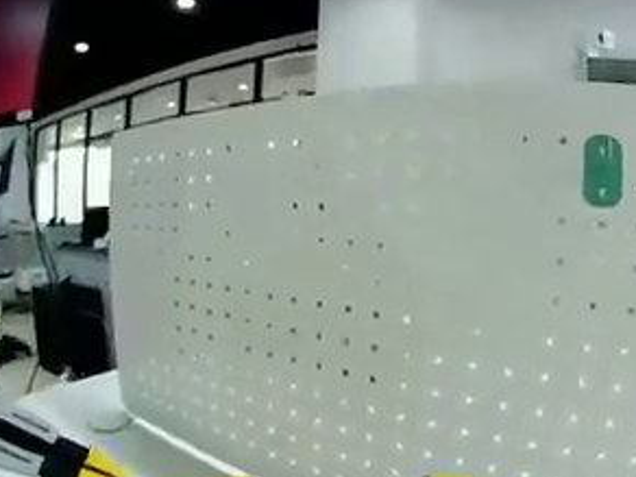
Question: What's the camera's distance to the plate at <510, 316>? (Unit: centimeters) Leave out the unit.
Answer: 28.0

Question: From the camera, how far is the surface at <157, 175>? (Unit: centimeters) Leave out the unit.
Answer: 47.4

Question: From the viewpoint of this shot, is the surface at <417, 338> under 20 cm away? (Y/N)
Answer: N

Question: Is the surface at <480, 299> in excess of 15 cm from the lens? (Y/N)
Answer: Y

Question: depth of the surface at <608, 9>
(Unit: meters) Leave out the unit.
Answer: 2.117

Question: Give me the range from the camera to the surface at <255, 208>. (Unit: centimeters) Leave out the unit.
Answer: 39.7

